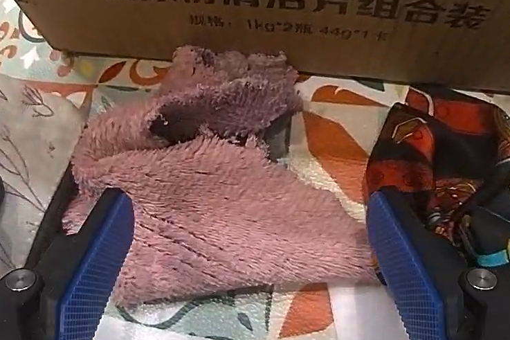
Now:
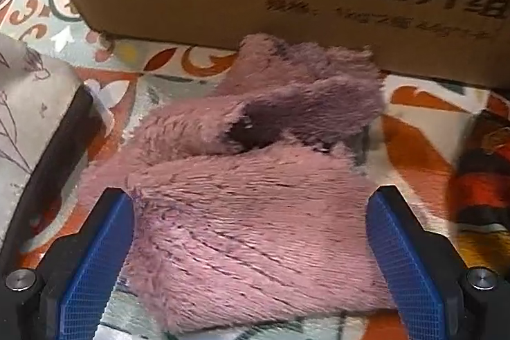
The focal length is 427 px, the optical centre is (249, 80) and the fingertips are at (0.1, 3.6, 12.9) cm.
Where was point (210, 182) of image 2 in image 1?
[141, 171]
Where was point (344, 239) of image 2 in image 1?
[259, 220]
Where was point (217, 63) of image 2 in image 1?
[159, 73]
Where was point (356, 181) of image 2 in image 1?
[269, 169]
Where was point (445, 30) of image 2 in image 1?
[346, 33]
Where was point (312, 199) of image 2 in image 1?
[228, 185]
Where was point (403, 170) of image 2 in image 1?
[323, 160]
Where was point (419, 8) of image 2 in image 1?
[316, 15]
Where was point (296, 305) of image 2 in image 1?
[221, 278]
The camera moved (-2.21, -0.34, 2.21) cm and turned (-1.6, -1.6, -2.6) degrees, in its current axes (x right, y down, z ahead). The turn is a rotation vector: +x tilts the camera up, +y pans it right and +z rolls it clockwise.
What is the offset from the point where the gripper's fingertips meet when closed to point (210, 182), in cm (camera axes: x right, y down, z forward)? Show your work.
In image 1: (141, 171)
Lens distortion: small
Without the rotation = (141, 171) rotated by (1.6, 1.6, 2.6) degrees = (150, 153)
Parallax in x = 150 - 210 = -60 px
Pixels from centre = 150 - 249 = -99 px
Depth = (focal length · move right - pixels from centre · move ahead) / parallax = (427 · (-2.21) - (-99) · 2.21) / (-60) = (-943.67 - (-218.79)) / (-60) = -724.88 / (-60) = 12.1 cm
Right of the camera = (x - centre x) · depth / focal length = (210 - 249) · 12.1 / 427 = -1.1 cm
Down from the camera = (y - centre y) · depth / focal length = (182 - 80) · 12.1 / 427 = 2.9 cm
Offset = (right, down, depth) - fingertips = (-1.1, 2.9, 12.1) - (0.1, 3.6, 12.9) = (-1.2, -0.7, -0.8) cm
Between the fingers? yes
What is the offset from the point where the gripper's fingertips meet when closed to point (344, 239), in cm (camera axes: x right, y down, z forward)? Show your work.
In image 1: (259, 220)
Lens distortion: too large to triangulate
Depth by eye ≈ 11.4 cm
Right of the camera ≈ 2.7 cm
Down from the camera ≈ 4.5 cm
Offset = (right, down, depth) - fingertips = (2.7, 4.5, 11.4) - (0.1, 3.6, 12.9) = (2.6, 0.9, -1.5) cm
Between the fingers? maybe
